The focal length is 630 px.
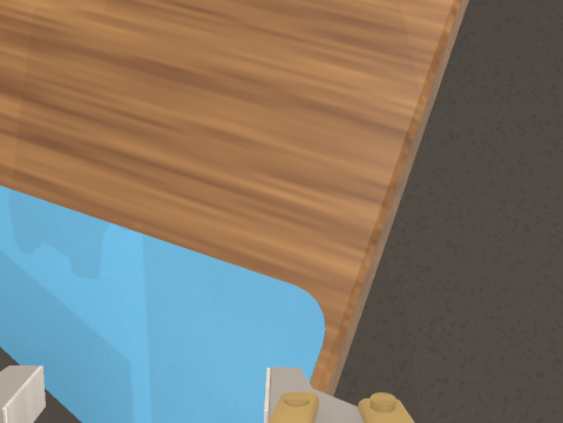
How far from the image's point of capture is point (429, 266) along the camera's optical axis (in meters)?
1.002

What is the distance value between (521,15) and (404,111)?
1.058 meters

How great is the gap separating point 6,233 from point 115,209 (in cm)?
3.2

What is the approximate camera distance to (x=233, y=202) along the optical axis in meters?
0.171

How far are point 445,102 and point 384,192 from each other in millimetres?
965

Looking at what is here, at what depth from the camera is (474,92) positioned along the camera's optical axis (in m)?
1.076

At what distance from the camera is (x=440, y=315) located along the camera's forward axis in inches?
38.46

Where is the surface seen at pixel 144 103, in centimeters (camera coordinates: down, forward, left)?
(-3.1, 18.4, 4.0)

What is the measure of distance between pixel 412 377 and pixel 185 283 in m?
0.854

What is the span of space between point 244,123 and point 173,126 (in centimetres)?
2.1

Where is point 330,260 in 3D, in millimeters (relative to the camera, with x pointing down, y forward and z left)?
(12, 162, -12)

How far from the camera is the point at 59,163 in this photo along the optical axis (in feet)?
0.600

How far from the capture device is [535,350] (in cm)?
94.0

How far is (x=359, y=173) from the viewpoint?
0.168 metres

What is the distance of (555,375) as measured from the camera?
0.926m

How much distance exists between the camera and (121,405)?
0.521 ft

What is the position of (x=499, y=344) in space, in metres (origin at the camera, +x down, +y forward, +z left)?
(0.200, 0.951, -0.327)
